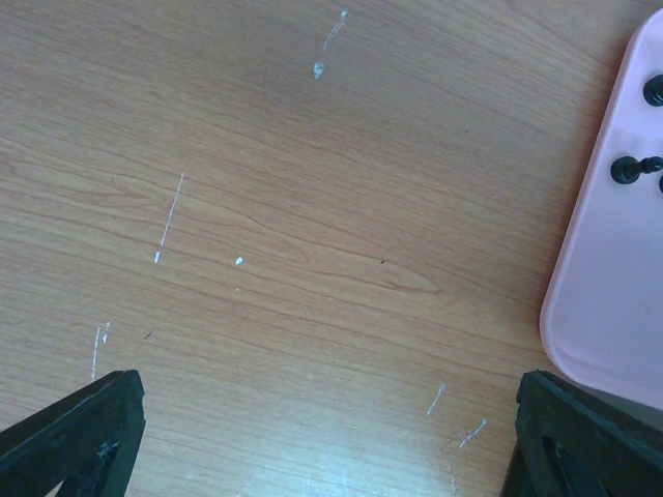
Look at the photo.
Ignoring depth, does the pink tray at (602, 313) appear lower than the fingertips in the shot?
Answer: no
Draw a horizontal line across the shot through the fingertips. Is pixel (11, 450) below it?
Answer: yes
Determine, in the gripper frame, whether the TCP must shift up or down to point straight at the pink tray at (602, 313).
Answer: down
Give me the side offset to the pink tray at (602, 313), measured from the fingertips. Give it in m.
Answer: right: 0.156 m
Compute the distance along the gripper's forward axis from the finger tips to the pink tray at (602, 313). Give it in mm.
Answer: approximately 123 mm
